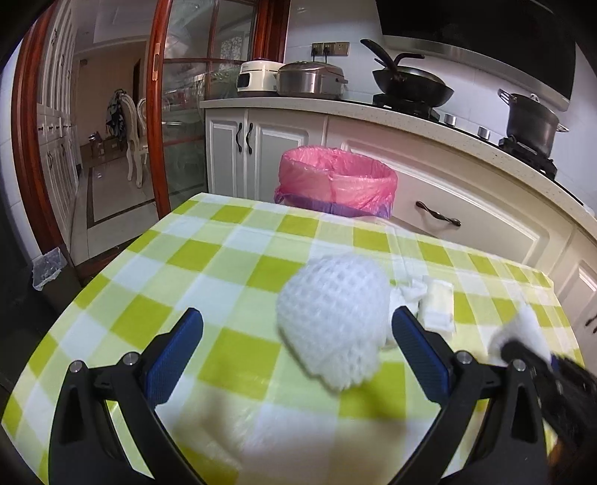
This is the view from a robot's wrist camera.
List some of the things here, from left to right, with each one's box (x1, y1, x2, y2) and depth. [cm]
1. white chair: [121, 94, 148, 188], 176.6 cm
2. white chair: [137, 98, 149, 165], 221.1 cm
3. white rice cooker: [237, 59, 284, 97], 91.7 cm
4. pink trash bin: [274, 146, 398, 219], 36.7 cm
5. crumpled white tissue: [276, 254, 391, 390], 13.5 cm
6. black wok: [361, 39, 454, 107], 51.1 cm

